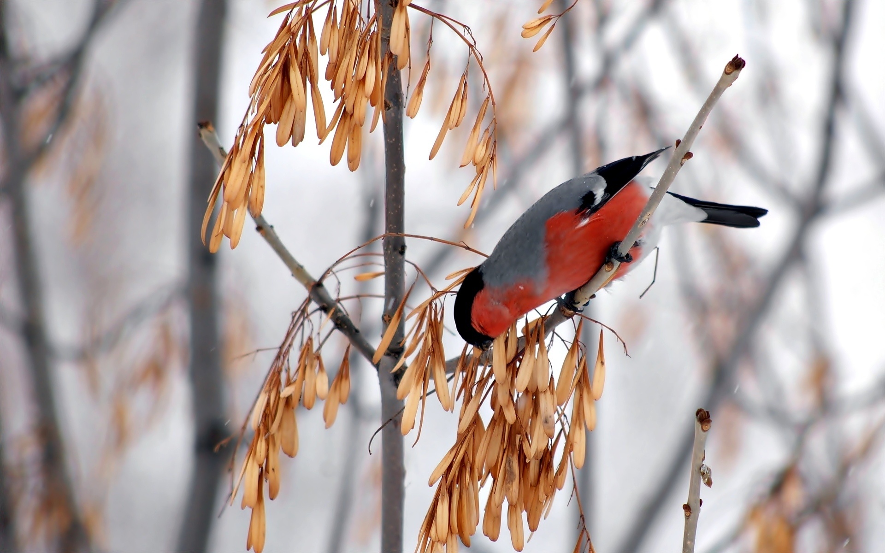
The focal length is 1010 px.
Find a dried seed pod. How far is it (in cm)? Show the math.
Position in the image: (568, 370)
Opposite edges: (559, 405), (581, 320)
Size in the image = sqrt((581 - 559)**2 + (405 - 320)**2) = 88 px
True size ~ 3.4 cm
Depth = focal length * true size / size in the image = 1010 * 3.4 / 88 = 39.0 cm
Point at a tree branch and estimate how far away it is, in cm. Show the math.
Position in the image: (642, 218)
Opposite edges: (451, 372), (743, 61)
Size in the image = sqrt((743 - 451)**2 + (372 - 61)**2) = 427 px
True size ~ 15.9 cm
Depth = focal length * true size / size in the image = 1010 * 15.9 / 427 = 37.6 cm
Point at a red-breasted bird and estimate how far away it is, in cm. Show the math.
Position in the image: (575, 243)
Opposite edges: (455, 304), (763, 209)
Size in the image = sqrt((763 - 455)**2 + (304 - 209)**2) = 322 px
True size ~ 15.8 cm
Depth = focal length * true size / size in the image = 1010 * 15.8 / 322 = 49.6 cm
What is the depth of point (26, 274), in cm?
65.1
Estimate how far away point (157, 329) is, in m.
0.693
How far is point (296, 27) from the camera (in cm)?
35.9
